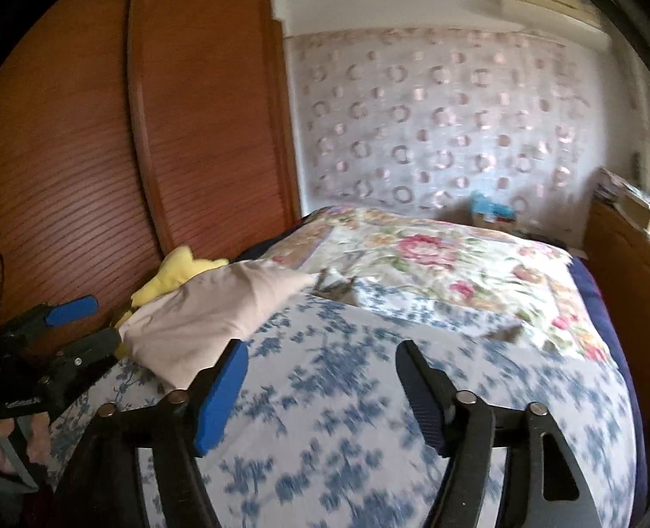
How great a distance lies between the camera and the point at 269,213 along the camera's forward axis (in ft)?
4.293

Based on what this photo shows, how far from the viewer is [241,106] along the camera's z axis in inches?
38.67

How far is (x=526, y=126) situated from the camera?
1333mm

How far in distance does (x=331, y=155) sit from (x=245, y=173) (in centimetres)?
128.0

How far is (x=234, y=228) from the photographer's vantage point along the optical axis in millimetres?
1114

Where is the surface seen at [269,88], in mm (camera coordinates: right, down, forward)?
(-263, -857, 1090)

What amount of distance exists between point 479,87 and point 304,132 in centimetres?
152.1

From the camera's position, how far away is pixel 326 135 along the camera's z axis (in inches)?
83.59

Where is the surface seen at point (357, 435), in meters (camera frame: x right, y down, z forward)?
(0.039, 0.198, 0.265)

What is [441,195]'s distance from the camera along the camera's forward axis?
192.2 centimetres

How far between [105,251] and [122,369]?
486mm

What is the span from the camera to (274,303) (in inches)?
18.86

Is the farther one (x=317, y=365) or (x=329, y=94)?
(x=329, y=94)

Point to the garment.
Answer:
(211, 314)

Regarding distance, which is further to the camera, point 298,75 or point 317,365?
point 298,75

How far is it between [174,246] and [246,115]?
64.4 cm

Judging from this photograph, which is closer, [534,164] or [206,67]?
[206,67]

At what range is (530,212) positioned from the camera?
1587 mm
